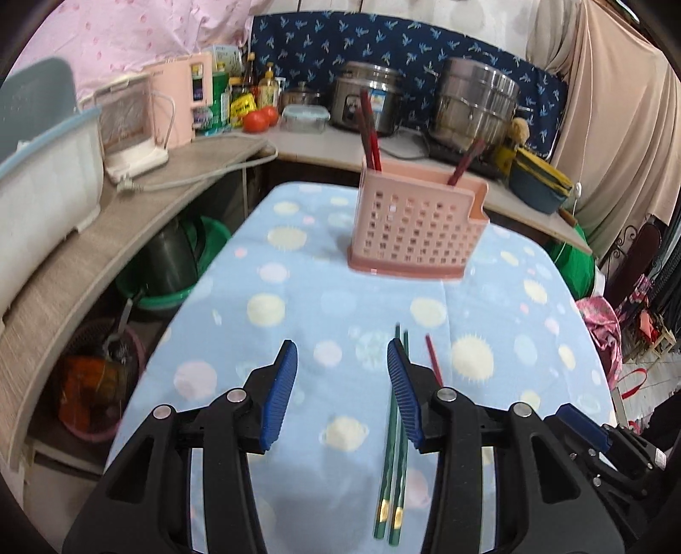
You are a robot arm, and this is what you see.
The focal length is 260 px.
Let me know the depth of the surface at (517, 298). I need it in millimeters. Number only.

368

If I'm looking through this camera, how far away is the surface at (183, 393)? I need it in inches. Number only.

8.1

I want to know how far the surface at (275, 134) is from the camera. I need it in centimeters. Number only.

70.5

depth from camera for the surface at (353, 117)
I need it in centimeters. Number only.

75.0

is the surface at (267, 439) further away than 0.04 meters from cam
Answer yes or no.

Yes.

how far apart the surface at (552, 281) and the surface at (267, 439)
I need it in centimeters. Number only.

59.9

